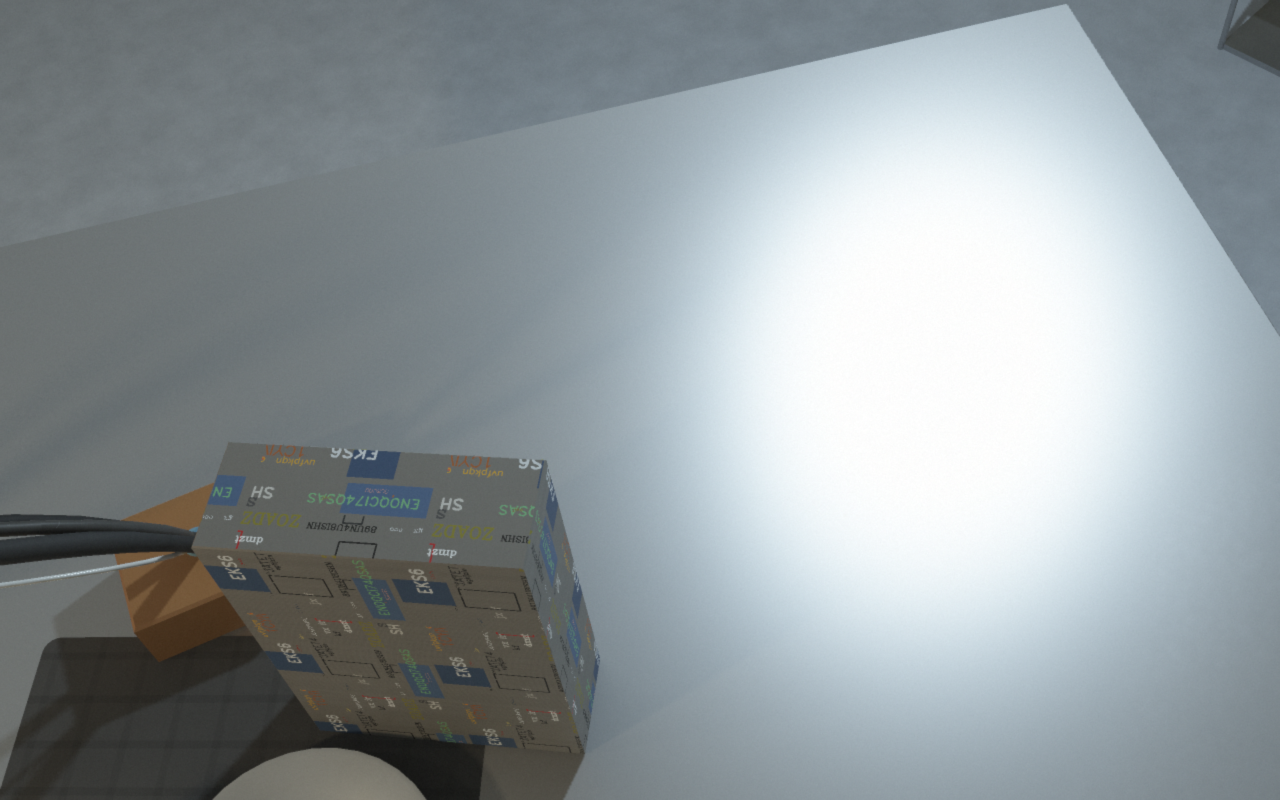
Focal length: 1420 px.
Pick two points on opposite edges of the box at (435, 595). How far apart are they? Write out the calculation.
True size ~ 20.6 cm
Edges: (211, 576), (586, 608)
Size in pixels = sqrt((586 - 211)**2 + (608 - 576)**2) = 376 px
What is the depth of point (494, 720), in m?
0.814
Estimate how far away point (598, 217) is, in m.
1.091
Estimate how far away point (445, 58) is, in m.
2.476
